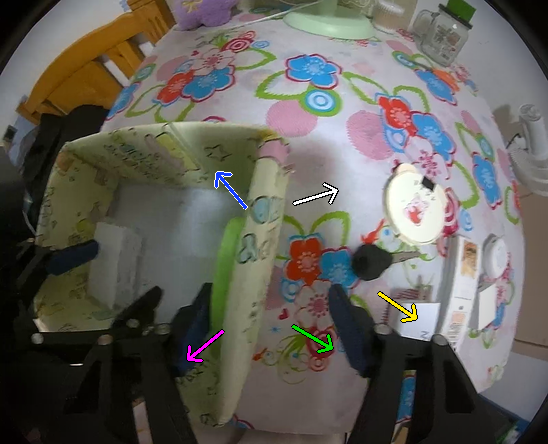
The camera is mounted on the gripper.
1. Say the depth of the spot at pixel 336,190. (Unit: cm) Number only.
18.0
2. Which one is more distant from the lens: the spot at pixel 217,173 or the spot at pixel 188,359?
spot at pixel 217,173
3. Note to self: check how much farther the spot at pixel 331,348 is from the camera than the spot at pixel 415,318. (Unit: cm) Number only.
2.3
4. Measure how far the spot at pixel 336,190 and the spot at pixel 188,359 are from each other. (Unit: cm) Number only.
16.9
